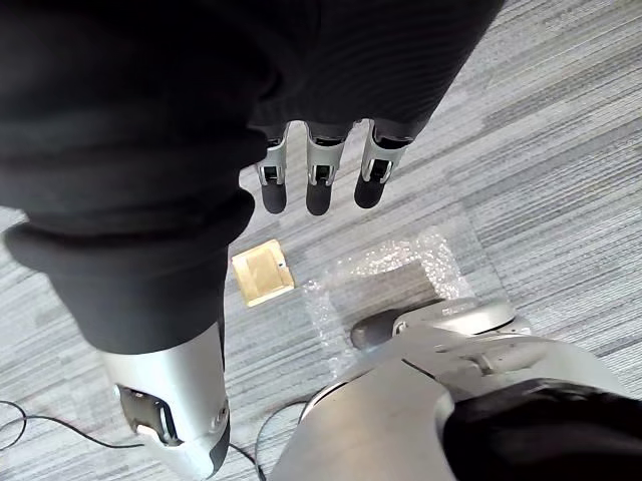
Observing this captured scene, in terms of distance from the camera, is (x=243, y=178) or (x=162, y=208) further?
(x=243, y=178)

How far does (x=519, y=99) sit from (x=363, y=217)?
14.73 inches

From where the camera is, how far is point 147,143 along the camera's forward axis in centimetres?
3.9

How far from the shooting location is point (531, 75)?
583 mm

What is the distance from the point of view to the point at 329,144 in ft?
0.504

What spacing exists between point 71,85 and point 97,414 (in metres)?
0.903

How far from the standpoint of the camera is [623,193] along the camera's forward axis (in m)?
0.542

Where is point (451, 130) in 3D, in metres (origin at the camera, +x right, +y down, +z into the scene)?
(0.276, -0.244, 0.602)

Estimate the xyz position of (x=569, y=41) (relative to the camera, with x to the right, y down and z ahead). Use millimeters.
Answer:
(498, -413, 575)

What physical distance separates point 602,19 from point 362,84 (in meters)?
0.864

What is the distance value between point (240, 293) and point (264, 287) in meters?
0.058

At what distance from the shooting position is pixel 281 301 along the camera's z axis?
630mm

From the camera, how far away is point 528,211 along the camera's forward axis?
1.860 feet

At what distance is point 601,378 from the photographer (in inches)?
6.75

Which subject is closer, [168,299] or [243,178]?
[168,299]

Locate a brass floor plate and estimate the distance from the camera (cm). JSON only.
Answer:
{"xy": [260, 272], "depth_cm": 64.0}

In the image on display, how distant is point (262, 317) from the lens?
0.635 metres

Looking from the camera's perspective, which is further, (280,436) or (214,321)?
(280,436)
